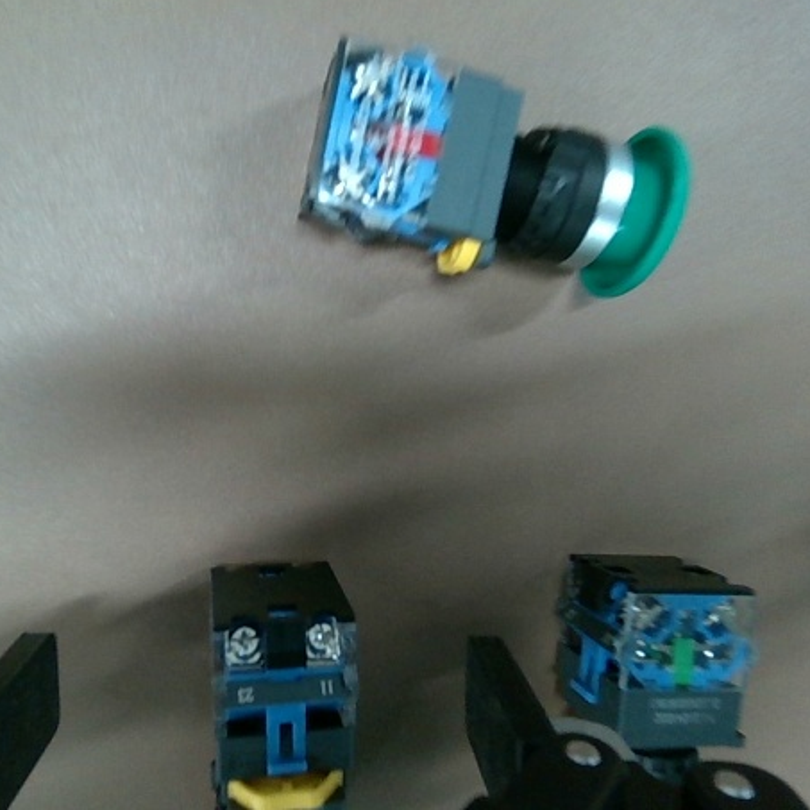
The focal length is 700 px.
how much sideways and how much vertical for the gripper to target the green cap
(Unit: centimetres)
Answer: Slide 9.0 cm right and 11.1 cm up.
